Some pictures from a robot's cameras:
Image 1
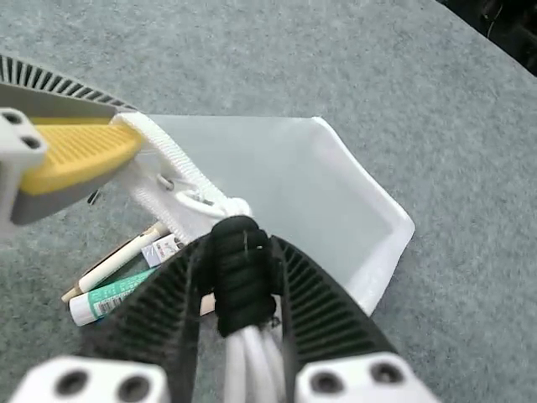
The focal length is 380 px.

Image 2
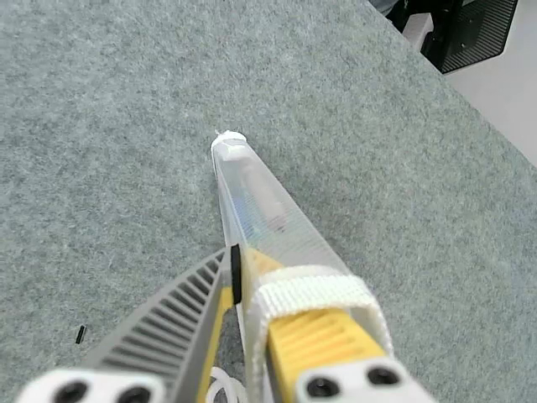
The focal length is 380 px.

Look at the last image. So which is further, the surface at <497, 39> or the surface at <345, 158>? The surface at <497, 39>
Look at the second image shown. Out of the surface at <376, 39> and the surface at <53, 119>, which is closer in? The surface at <53, 119>
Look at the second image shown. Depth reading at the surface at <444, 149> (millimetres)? 431 millimeters
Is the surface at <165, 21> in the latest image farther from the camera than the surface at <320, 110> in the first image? No
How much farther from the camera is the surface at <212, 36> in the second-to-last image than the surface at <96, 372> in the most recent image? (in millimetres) 276 millimeters
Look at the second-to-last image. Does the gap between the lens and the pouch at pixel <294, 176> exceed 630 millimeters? No
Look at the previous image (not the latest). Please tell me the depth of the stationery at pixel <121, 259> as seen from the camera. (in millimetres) 270 millimeters
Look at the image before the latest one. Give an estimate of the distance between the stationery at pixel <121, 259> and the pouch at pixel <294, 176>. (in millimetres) 143 millimeters
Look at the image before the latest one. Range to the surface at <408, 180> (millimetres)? 337 millimeters
